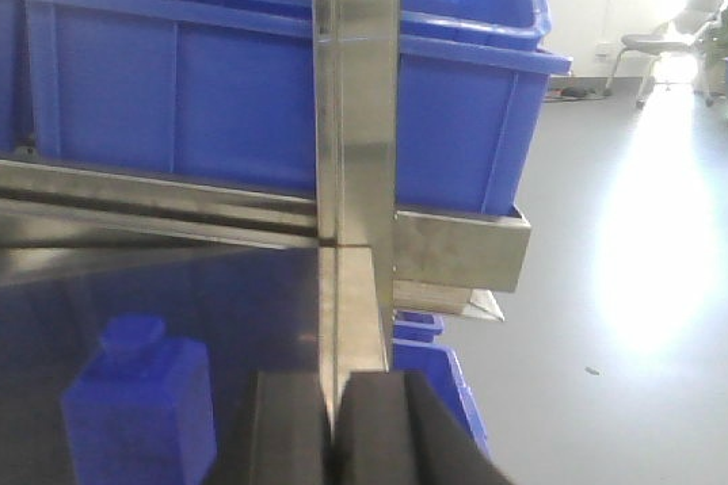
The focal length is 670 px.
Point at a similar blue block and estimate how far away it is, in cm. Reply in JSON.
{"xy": [137, 407], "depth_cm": 25.7}
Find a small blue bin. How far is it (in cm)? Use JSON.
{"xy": [435, 359], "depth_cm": 113.8}
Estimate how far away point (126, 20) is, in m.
0.561
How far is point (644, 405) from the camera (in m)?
1.617
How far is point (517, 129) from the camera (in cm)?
59.5
